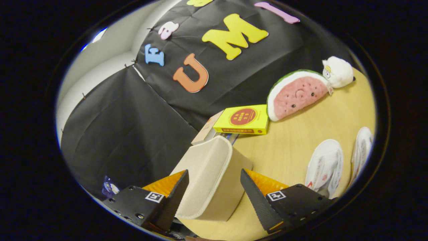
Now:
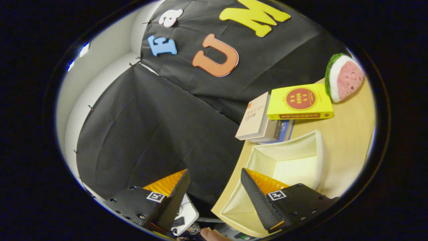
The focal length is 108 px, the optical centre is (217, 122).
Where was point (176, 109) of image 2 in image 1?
[152, 115]
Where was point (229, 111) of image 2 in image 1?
[197, 124]
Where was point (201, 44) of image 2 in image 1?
[183, 62]
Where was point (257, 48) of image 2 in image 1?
[224, 70]
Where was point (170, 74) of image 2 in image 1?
[154, 83]
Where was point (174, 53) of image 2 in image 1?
[162, 64]
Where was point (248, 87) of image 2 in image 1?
[213, 105]
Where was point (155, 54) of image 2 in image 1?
[147, 61]
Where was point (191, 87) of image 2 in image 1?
[168, 97]
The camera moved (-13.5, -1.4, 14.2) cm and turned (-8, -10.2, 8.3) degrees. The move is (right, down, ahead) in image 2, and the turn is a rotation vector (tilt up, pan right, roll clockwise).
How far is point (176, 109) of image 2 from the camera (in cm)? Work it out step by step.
In image 1: (152, 115)
Lens distortion: too large to triangulate
Estimated depth ≈ 89.4 cm
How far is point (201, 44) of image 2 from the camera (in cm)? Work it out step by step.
In image 1: (183, 62)
Lens distortion: too large to triangulate
Estimated depth ≈ 54.0 cm
